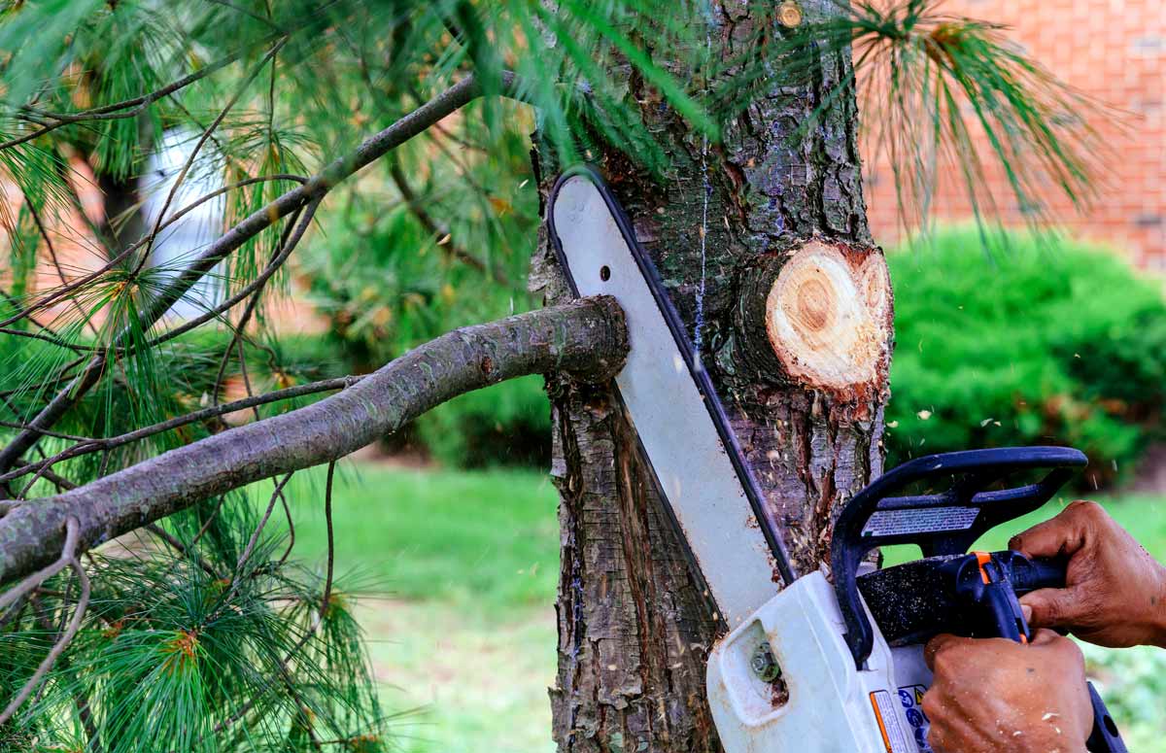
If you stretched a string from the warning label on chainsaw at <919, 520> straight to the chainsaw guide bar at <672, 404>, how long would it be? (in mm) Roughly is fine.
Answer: 182
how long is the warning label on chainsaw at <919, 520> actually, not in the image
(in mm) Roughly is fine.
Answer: 76
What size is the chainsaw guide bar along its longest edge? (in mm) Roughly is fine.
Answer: 325
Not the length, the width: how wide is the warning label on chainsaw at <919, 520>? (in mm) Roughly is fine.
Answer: 16
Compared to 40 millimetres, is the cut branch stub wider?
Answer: Yes
